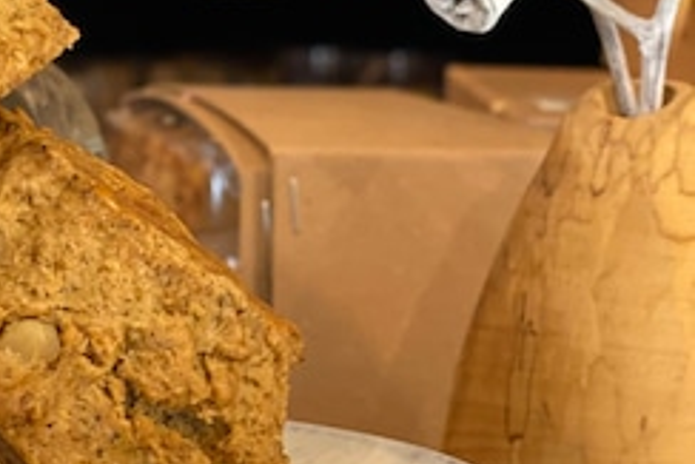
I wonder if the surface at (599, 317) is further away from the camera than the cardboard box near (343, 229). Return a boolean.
False

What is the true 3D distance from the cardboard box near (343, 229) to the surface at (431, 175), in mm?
20 millimeters

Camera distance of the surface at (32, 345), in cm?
56.6 centimeters

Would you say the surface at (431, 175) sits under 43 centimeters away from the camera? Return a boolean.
False

